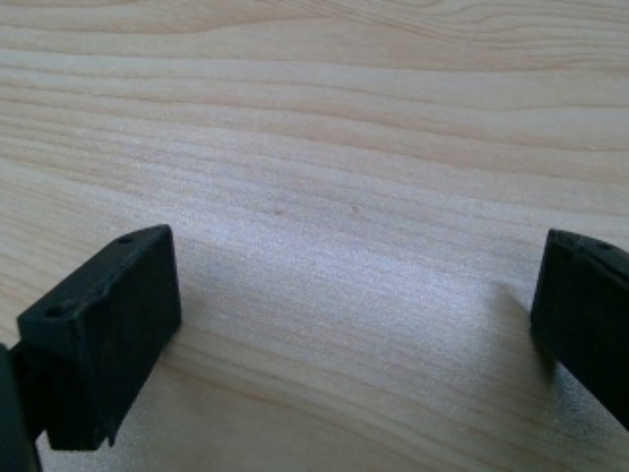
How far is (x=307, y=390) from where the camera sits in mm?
93

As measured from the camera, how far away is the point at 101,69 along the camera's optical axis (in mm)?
137

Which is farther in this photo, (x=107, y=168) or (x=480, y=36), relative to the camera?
(x=480, y=36)

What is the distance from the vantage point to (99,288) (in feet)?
0.213

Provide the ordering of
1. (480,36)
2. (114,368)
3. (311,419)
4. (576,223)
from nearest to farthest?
1. (114,368)
2. (311,419)
3. (576,223)
4. (480,36)

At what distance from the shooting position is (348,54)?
0.458 feet

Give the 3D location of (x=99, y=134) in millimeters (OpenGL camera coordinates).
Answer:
(-63, 30, -125)

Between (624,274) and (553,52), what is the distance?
0.103 metres

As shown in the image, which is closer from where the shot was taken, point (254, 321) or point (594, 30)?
point (254, 321)

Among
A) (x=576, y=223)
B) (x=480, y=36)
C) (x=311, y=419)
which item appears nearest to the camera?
(x=311, y=419)

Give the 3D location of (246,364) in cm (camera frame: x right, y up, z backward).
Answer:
(-1.5, -2.9, -9.6)

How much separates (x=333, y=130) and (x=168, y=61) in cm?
6.0

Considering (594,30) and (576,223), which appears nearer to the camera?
(576,223)

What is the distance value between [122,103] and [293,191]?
6.2 centimetres

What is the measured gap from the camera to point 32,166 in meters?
0.120

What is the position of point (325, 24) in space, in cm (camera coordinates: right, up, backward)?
(0.4, 7.3, -14.6)

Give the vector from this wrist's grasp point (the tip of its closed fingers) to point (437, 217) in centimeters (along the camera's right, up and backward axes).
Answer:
(2.2, 1.1, 0.0)

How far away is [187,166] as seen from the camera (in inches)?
4.72

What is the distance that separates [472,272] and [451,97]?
0.190 ft

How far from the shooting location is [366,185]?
117 millimetres

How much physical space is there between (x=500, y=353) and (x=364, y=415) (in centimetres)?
3.4

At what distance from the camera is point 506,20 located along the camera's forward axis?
0.482 feet

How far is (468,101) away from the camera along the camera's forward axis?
13.0 cm

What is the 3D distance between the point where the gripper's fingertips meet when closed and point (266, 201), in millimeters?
28

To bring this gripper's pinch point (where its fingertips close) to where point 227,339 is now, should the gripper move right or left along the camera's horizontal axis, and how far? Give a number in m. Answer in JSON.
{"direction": "left", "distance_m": 0.030}

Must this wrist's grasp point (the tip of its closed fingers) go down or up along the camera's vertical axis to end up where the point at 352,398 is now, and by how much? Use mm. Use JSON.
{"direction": "down", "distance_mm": 29}

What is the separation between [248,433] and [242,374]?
12mm
